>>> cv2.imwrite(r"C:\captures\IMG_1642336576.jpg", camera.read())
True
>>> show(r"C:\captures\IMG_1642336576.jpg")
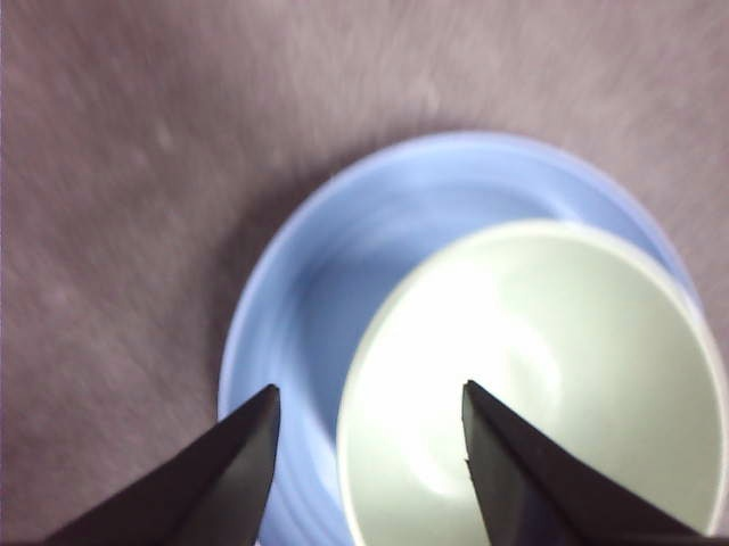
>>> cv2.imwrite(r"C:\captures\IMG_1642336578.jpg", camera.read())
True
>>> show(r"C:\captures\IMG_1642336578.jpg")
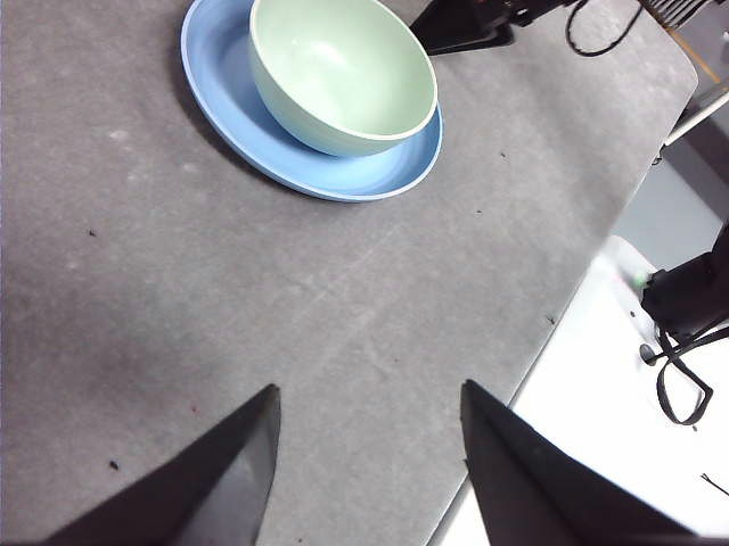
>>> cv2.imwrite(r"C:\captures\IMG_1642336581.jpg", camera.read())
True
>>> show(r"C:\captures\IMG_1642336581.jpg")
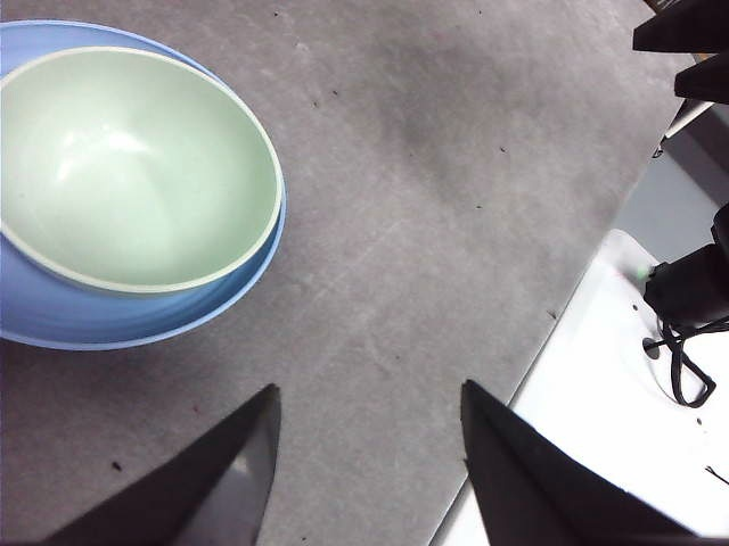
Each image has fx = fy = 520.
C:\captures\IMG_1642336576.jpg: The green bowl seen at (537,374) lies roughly 12.1 cm from the fingertips.
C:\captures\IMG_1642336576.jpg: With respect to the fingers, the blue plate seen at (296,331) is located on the left.
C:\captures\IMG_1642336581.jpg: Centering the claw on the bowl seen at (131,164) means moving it 13.7 cm left and 2.6 cm up.
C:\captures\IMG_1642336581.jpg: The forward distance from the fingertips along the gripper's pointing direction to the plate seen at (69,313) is 10.8 cm.
